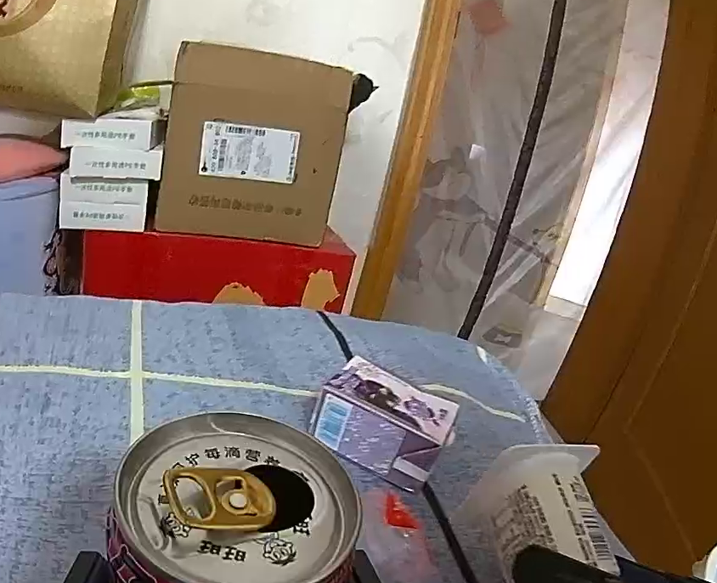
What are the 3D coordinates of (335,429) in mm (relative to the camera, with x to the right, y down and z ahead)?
(-11, 74, 274)

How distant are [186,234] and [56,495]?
0.53 metres

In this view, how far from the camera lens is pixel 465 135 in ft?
4.01

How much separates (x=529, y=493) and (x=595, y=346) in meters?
1.40

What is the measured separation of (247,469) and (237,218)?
25.06 inches

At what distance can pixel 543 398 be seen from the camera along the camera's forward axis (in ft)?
5.37

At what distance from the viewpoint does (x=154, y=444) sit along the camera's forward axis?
9.6 centimetres

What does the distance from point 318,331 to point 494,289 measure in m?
1.09

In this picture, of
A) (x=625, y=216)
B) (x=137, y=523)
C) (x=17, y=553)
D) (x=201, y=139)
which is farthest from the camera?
(x=625, y=216)

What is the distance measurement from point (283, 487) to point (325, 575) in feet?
0.07

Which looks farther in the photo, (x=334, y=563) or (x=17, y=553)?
(x=17, y=553)

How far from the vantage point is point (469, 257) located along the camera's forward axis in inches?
53.68

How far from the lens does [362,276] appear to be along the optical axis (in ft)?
3.24

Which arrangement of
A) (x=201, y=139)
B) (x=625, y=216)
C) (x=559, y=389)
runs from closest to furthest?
1. (x=201, y=139)
2. (x=625, y=216)
3. (x=559, y=389)

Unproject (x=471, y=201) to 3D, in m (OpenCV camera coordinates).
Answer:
(0.291, -0.233, 1.297)

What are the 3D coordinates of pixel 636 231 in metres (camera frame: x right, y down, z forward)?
(0.800, -0.215, 1.345)

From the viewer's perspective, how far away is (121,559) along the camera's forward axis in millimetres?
78

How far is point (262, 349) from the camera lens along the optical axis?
0.36 m

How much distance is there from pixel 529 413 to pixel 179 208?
49.9 centimetres

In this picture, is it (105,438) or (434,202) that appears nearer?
(105,438)

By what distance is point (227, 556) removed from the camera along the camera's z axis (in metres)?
0.08

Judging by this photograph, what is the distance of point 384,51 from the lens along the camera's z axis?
2.752ft

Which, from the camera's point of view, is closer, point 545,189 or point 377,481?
point 377,481
